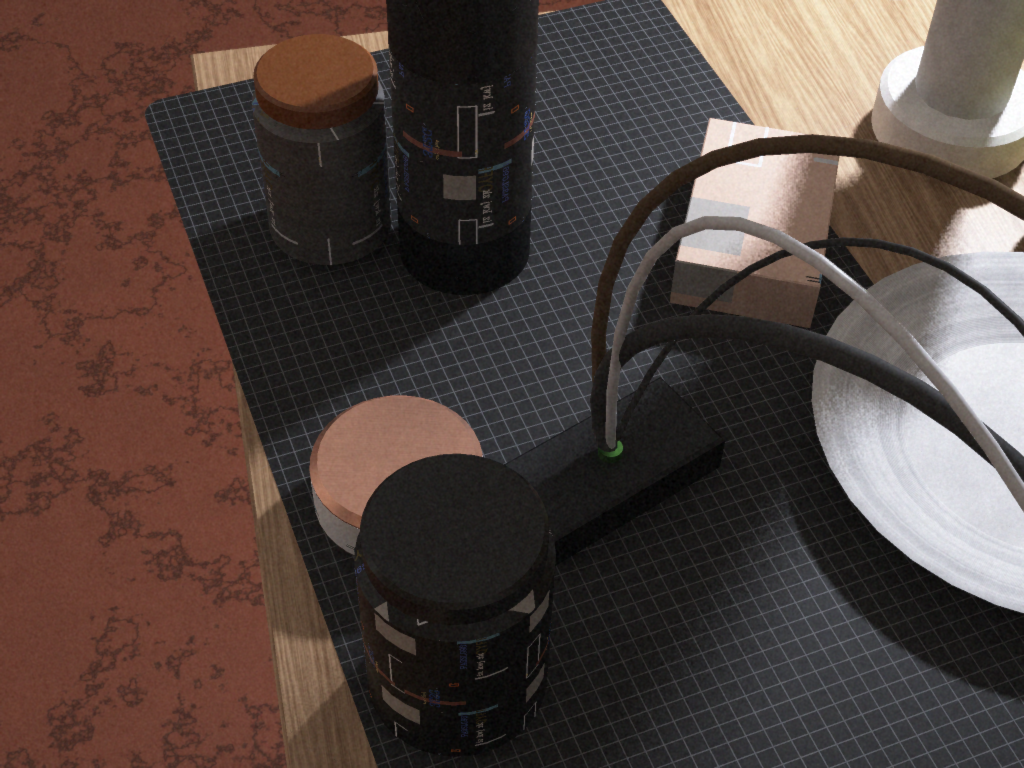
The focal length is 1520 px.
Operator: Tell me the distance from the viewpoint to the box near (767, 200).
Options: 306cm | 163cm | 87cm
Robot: 87cm
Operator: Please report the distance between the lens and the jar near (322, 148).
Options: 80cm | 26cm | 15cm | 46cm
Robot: 80cm
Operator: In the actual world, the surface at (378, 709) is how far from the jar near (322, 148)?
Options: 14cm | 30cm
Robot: 30cm
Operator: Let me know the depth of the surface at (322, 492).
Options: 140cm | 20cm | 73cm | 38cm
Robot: 73cm
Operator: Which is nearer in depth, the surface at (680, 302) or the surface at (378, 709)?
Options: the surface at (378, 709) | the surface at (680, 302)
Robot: the surface at (378, 709)
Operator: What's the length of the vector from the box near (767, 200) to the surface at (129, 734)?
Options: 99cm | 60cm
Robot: 99cm
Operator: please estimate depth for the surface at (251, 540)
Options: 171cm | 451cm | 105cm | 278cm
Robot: 171cm
